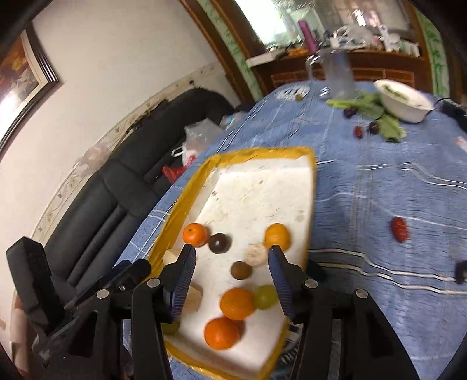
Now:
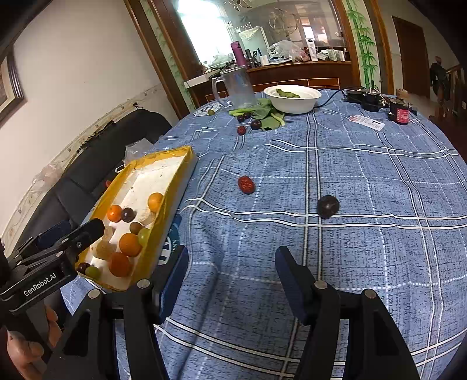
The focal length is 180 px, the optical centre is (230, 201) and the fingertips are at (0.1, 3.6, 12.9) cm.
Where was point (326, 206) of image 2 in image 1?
out of view
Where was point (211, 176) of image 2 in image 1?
[364, 212]
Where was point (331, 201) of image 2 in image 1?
out of view
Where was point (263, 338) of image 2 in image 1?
out of view
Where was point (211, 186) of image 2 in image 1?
[365, 229]
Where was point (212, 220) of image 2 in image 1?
[378, 290]
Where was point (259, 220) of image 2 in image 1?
[418, 287]
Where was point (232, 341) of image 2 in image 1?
out of view
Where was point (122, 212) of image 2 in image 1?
[209, 237]
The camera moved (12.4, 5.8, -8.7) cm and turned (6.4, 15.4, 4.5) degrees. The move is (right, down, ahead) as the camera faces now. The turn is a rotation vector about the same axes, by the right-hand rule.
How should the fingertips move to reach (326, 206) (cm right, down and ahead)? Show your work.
In image 1: out of view, so can't triangulate
Estimated depth ≈ 17.4 cm
Right of the camera ≈ 10.4 cm
Down from the camera ≈ 0.5 cm
From the fingertips = (right, down, depth) − fingertips = (10.4, 0.5, 17.4) − (0.1, 3.6, 12.9) = (10.3, -3.1, 4.5) cm
Between the fingers? no
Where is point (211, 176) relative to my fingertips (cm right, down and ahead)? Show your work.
In image 1: (364, 212)
Lens distortion: too large to triangulate
Estimated depth ≈ 26.6 cm
Right of the camera = (x − centre x) × depth / focal length = (211 − 230) × 26.6 / 180 = -2.8 cm
Down from the camera = (y − centre y) × depth / focal length = (176 − 201) × 26.6 / 180 = -3.7 cm
From the fingertips = (right, down, depth) − fingertips = (-2.8, -3.7, 26.6) − (0.1, 3.6, 12.9) = (-2.9, -7.3, 13.7) cm
Between the fingers? no
